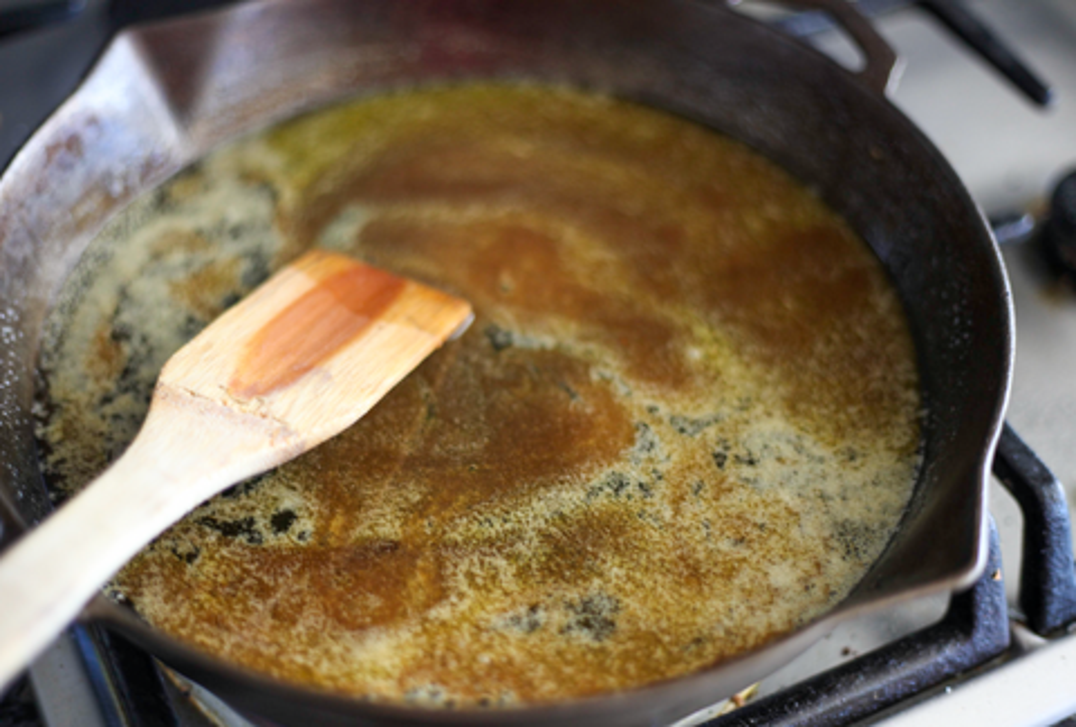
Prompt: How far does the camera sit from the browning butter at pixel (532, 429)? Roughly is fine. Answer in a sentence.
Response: The browning butter at pixel (532, 429) has a depth from the camera of 0.39 meters.

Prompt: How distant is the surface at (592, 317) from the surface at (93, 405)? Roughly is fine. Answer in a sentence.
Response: Between the surface at (93, 405) and the surface at (592, 317), the distance is 0.15 meters.

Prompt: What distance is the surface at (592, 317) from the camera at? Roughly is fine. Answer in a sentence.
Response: The surface at (592, 317) lies at roughly 0.42 meters from the camera.

